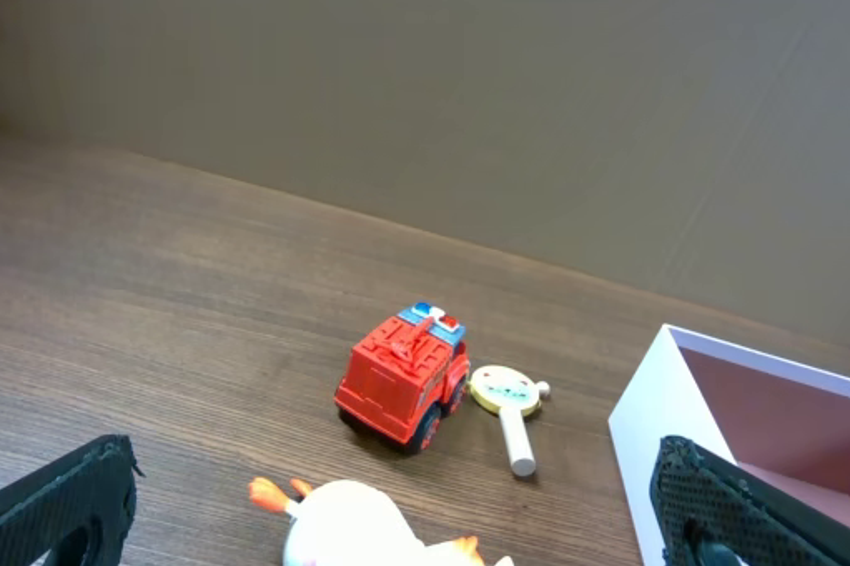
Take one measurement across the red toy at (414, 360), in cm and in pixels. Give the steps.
Physical span ≈ 8.4 cm
Opposite edges: (375, 428), (443, 312)
Span in the image = √((443 - 375)² + (428 - 312)²) = 134 px
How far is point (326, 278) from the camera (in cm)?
48.9
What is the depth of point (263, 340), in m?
0.393
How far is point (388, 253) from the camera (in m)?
0.556
